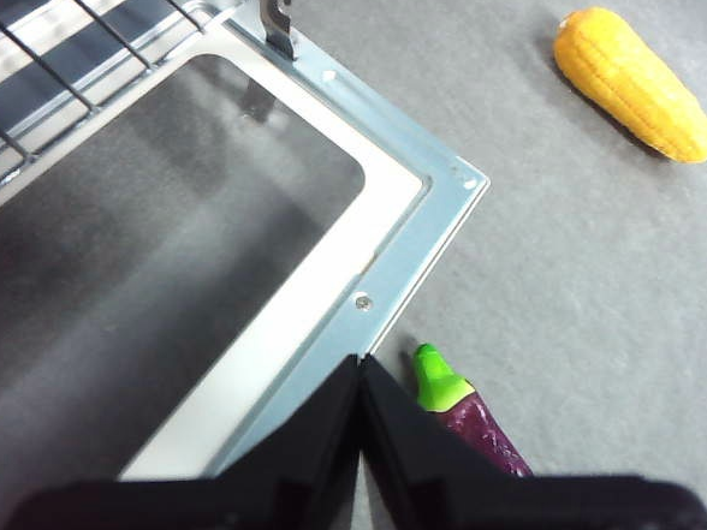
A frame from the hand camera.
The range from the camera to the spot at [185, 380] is 23.1 cm.
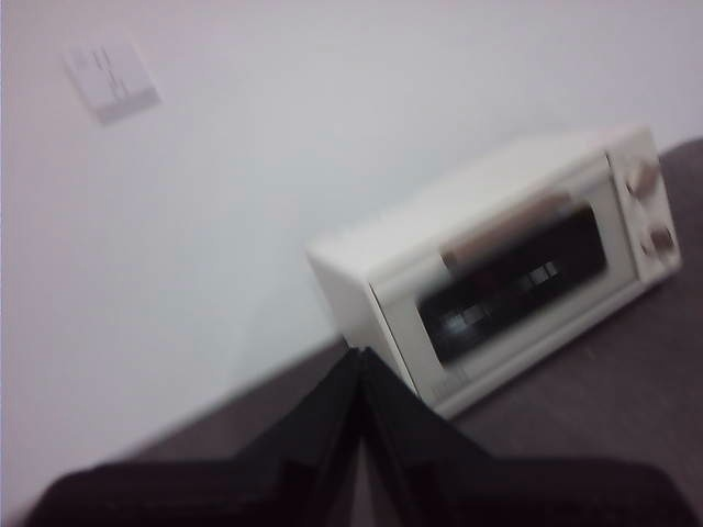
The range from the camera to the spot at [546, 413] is 49.9 cm.
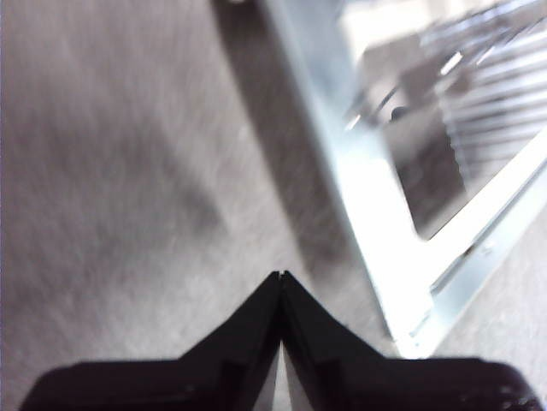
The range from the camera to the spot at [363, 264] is 14.3 cm.
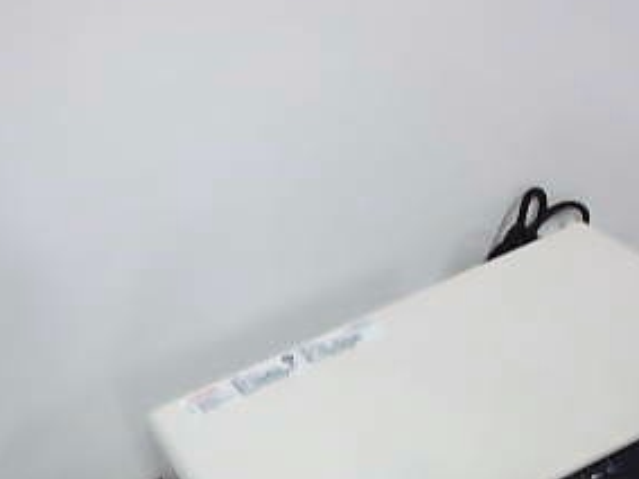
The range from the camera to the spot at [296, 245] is 89.4 cm.
